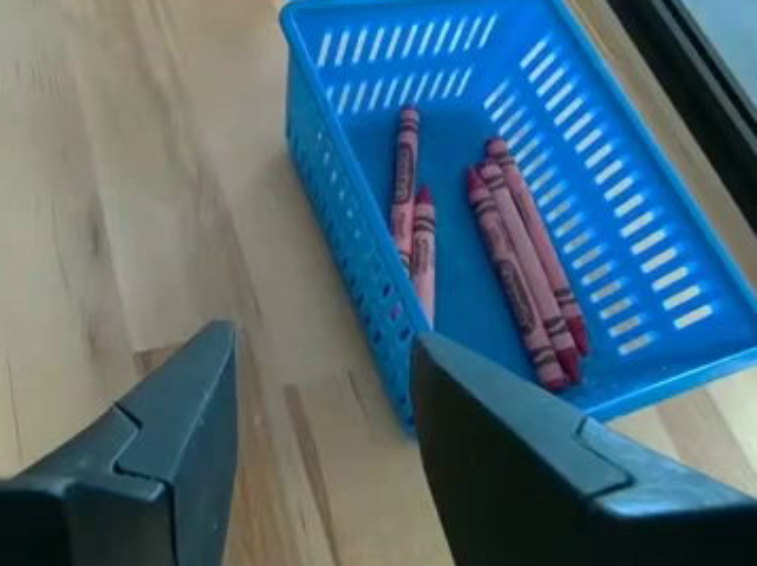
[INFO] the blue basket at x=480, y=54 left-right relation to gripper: right
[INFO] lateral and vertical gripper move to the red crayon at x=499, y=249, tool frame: 7.1 cm right, 3.8 cm down
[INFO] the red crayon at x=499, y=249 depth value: 25.6 cm
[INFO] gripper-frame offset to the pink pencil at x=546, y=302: 8.5 cm right, 5.3 cm down, 12.8 cm forward
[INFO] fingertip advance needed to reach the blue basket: 18.6 cm
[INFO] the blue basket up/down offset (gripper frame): 2.8 cm up
